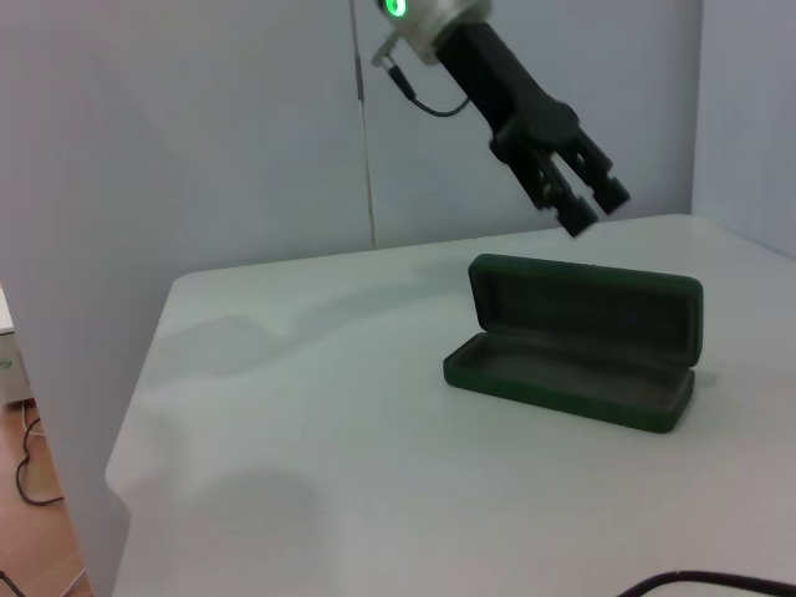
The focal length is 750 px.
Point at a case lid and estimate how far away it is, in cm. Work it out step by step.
Position in the image: (606, 311)
Edges: (474, 297), (702, 324)
Size in pixels = √((702 - 474)² + (324 - 297)²) = 230 px
True size ≈ 16.7 cm
Depth = focal length · true size / size in pixels = 750 · 16.7 / 230 = 54.5 cm
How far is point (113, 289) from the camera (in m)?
0.793
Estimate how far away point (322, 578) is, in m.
0.371
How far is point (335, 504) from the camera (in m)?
0.422
